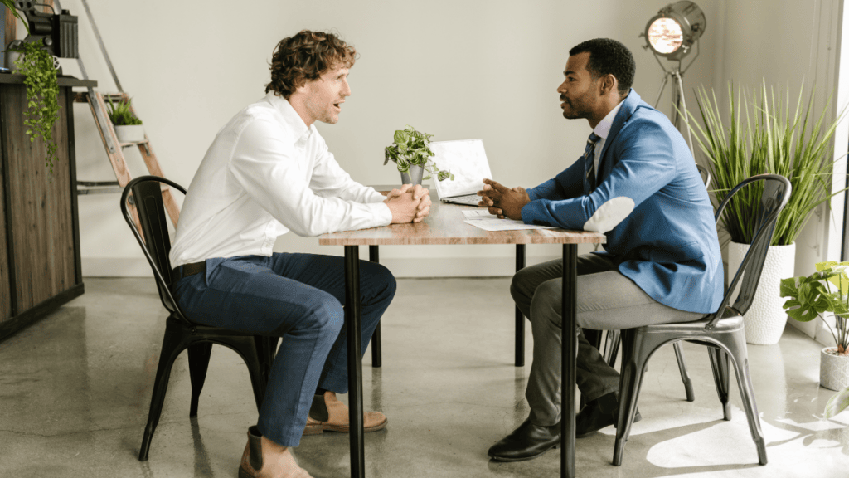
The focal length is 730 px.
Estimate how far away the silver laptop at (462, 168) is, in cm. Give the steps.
Edges: (462, 139), (462, 204)
True size ≈ 24.1 cm
Size in pixels = 204 - 139 = 65 px
Depth = focal length * true size / size in pixels = 730 * 24.1 / 65 = 270.7 cm
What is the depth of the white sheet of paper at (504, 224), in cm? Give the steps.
Edges: (462, 211), (556, 228)
True size ≈ 27.9 cm
Size in pixels = sqrt((556 - 462)^2 + (228 - 211)^2) = 96 px
Depth = focal length * true size / size in pixels = 730 * 27.9 / 96 = 212.2 cm
